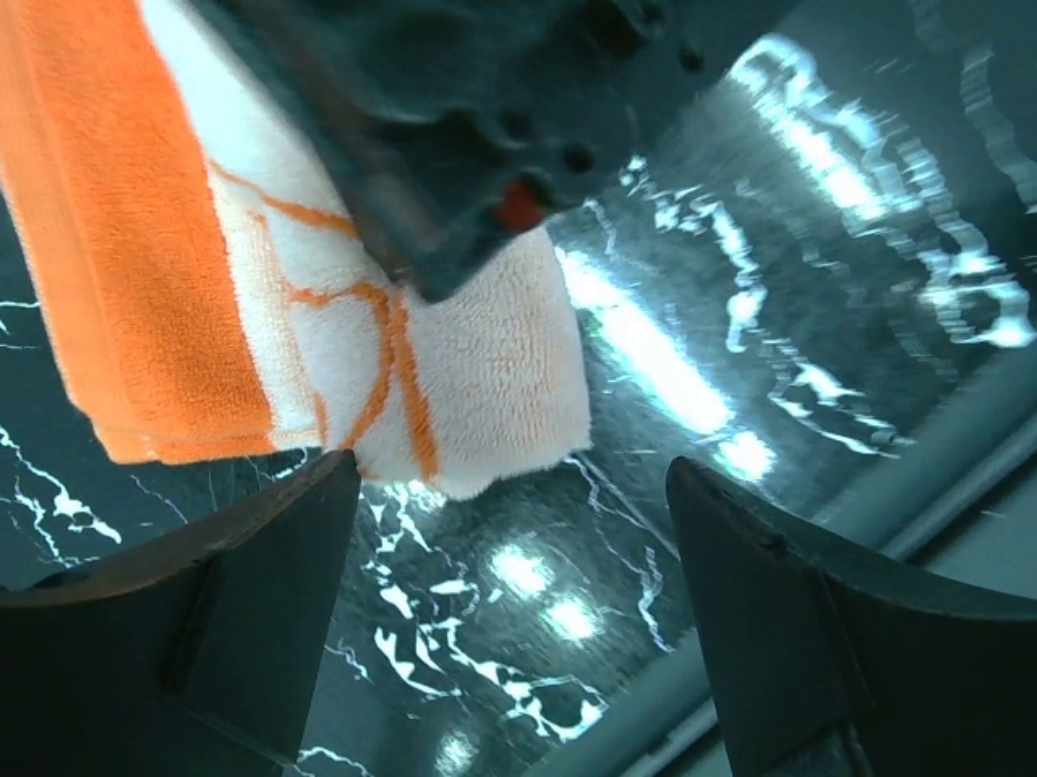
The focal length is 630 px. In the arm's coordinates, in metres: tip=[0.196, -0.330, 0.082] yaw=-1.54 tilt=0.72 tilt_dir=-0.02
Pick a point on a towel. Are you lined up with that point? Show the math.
Towel: at (224, 322)
Where the gripper would land if lowered straight down: (512, 470)
Gap right in the picture ≈ -0.086 m
Gap up in the picture ≈ 0.034 m
Picture right, in the arm's axes = (cos(yaw), sin(yaw)) = (cos(-1.54), sin(-1.54)) = (0.031, -1.000)
Picture up, in the arm's axes = (-sin(yaw), cos(yaw)) = (1.000, 0.031)
Move = gap right · picture right + gap up · picture up = -0.086 · (0.031, -1.000) + 0.034 · (1.000, 0.031) = (0.031, 0.087) m
New position = tip + move = (0.196, -0.330) + (0.031, 0.087) = (0.227, -0.243) m
Distance to move = √(0.031² + 0.087²) = 0.092 m
Lined up (within 0.02 m)? 0.092 ≥ 0.02, so no
